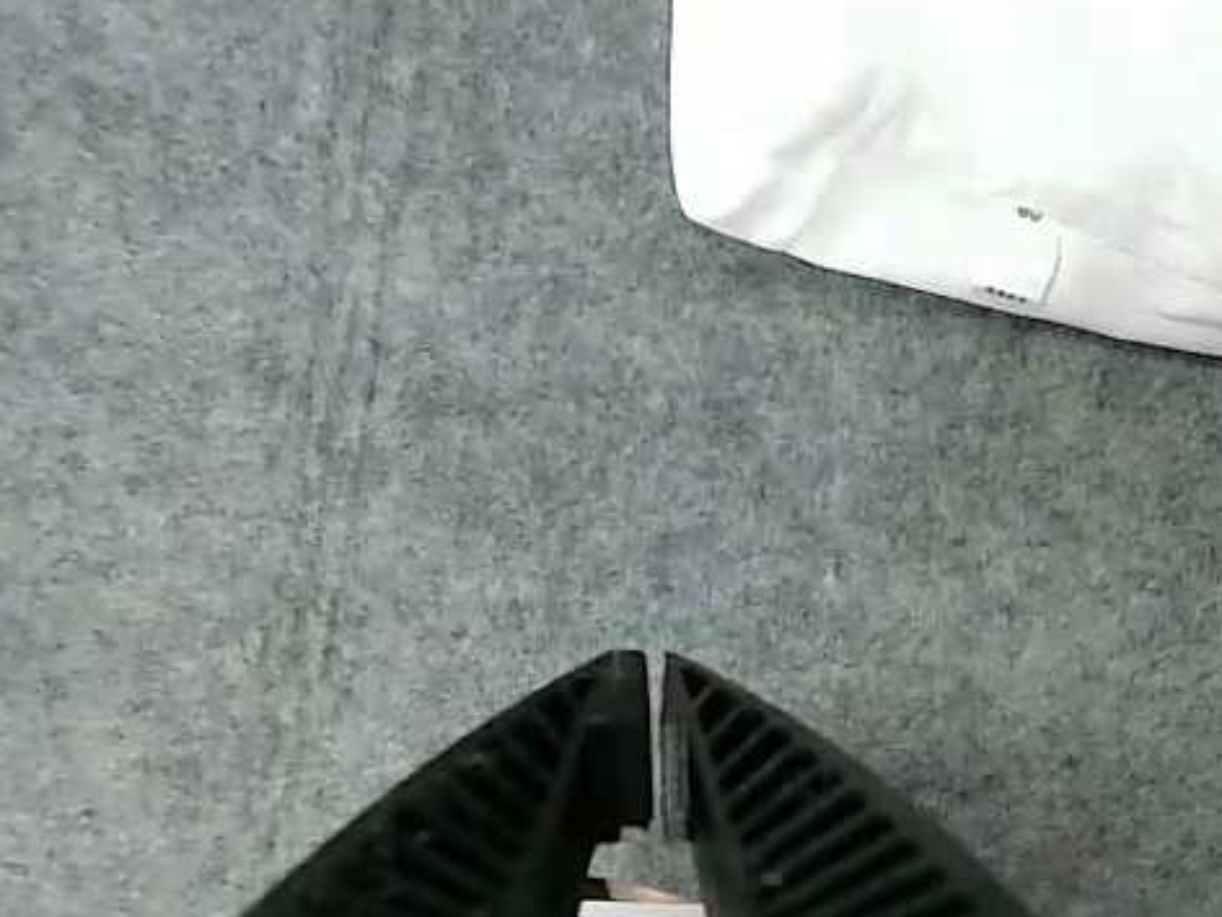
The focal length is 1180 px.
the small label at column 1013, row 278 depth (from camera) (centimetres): 21.5
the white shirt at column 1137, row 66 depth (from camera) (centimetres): 20.7
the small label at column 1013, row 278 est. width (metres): 0.016
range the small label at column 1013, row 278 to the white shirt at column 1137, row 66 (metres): 0.041
